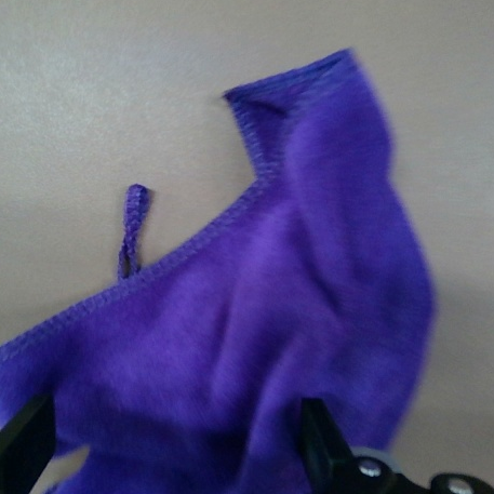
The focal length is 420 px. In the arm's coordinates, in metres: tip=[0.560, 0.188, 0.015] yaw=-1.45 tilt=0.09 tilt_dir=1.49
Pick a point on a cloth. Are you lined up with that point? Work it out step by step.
Cloth: pixel (181, 370)
Going straight down, the gripper lands at: (181, 405)
Offset right in the image ≈ 0.001 m
Offset up in the image ≈ 0.019 m
Image right, in the arm's axes = (cos(yaw), sin(yaw)) = (cos(-1.45), sin(-1.45)) = (0.121, -0.993)
Image up, in the arm's axes = (-sin(yaw), cos(yaw)) = (0.993, 0.121)
Move = offset right · image right + offset up · image up = 0.001 · (0.121, -0.993) + 0.019 · (0.993, 0.121) = (0.019, 0.001) m
Goal = tip + move = (0.560, 0.188) + (0.019, 0.001) = (0.579, 0.189) m
Length of the move = √(0.019² + 0.001²) = 0.019 m
Lined up (within 0.02 m)? 0.019 < 0.02, so yes
